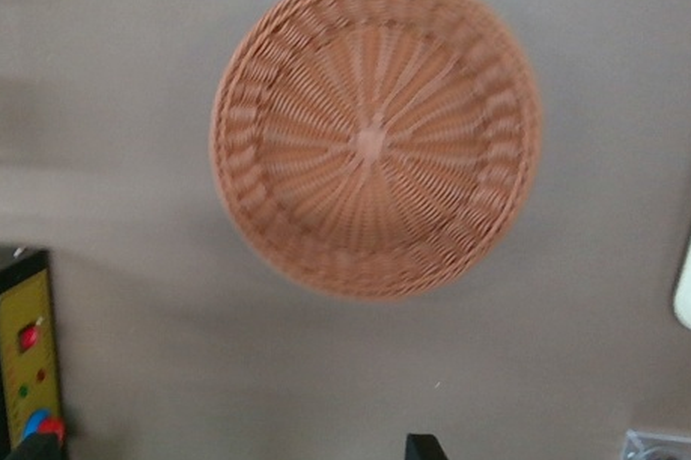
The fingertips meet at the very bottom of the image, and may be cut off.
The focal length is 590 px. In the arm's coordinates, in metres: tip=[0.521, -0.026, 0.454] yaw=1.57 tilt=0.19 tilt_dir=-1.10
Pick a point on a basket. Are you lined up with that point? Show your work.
Basket: at (375, 136)
Going straight down, the gripper lands at: (339, 199)
Offset right in the image ≈ 0.034 m
Offset up in the image ≈ 0.062 m
Image right, in the arm's axes = (cos(yaw), sin(yaw)) = (cos(1.57), sin(1.57)) = (0.001, 1.000)
Image up, in the arm's axes = (-sin(yaw), cos(yaw)) = (-1.000, 0.001)
Move = offset right · image right + offset up · image up = 0.034 · (0.001, 1.000) + 0.062 · (-1.000, 0.001) = (-0.062, 0.034) m
Goal = tip + move = (0.521, -0.026) + (-0.062, 0.034) = (0.459, 0.008) m
Length of the move = √((-0.062)² + 0.034²) = 0.071 m
Lined up (within 0.02 m)? 0.071 ≥ 0.02, so no
